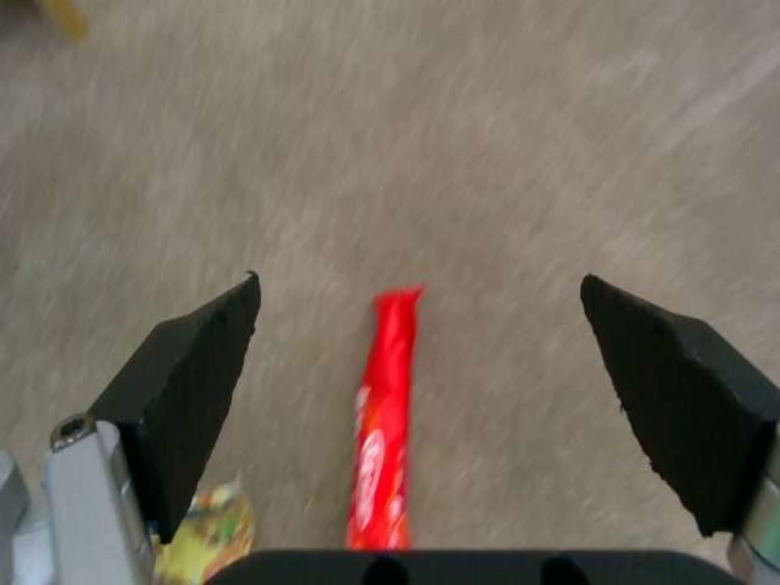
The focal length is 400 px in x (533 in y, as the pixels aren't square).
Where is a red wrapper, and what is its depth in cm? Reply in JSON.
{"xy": [382, 431], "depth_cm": 26.8}
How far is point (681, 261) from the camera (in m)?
0.368
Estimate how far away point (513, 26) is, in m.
0.469
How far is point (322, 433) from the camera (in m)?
0.330
